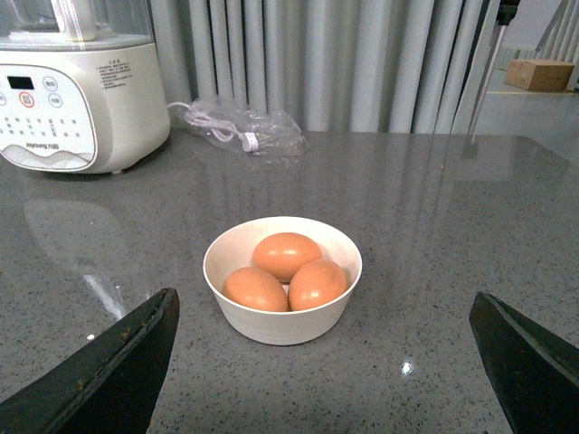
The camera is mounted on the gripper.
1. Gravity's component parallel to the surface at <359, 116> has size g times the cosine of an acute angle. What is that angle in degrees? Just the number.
0
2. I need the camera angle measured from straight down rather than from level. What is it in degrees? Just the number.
60
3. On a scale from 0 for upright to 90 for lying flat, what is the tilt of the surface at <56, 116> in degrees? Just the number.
2
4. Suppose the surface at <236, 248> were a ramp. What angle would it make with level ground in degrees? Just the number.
66
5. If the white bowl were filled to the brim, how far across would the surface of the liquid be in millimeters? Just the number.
112
